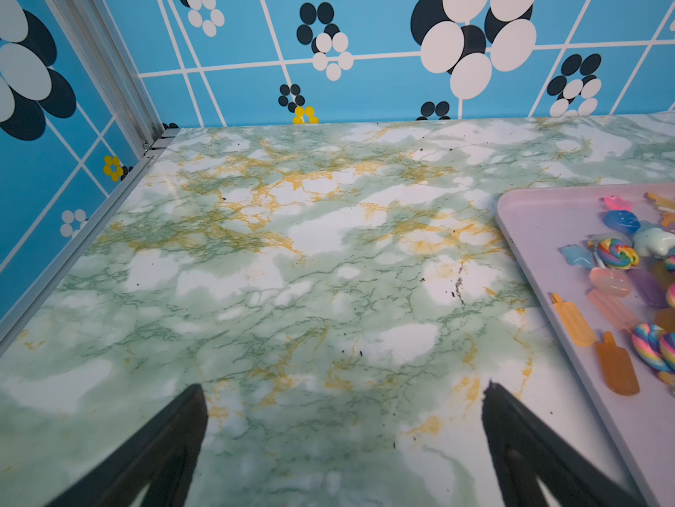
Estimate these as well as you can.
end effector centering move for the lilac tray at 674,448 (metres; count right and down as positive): 0.174, 0.070
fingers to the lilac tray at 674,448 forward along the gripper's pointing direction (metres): 0.022
